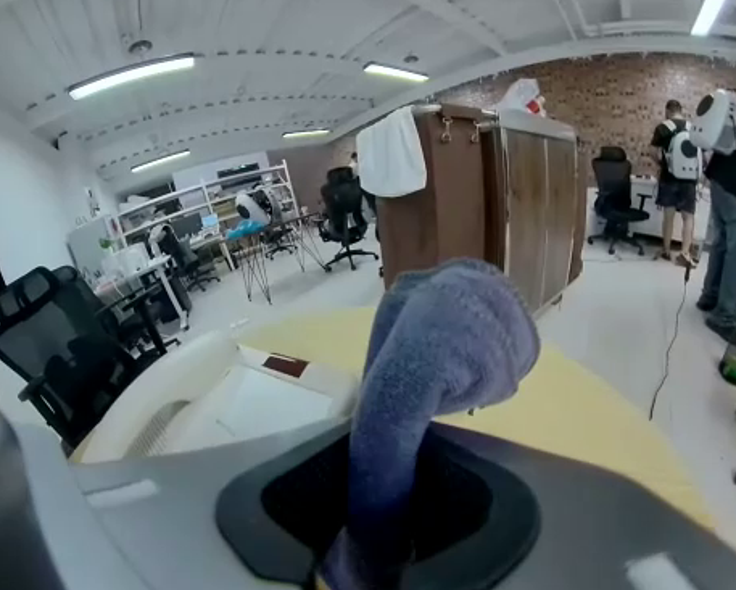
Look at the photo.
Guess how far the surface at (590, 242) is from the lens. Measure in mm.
2112 mm

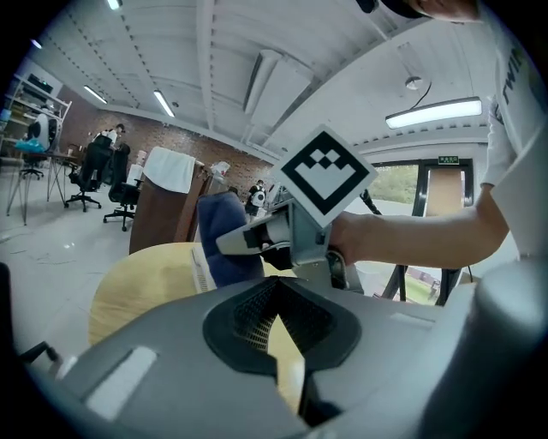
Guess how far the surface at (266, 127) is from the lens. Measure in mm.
2860 mm

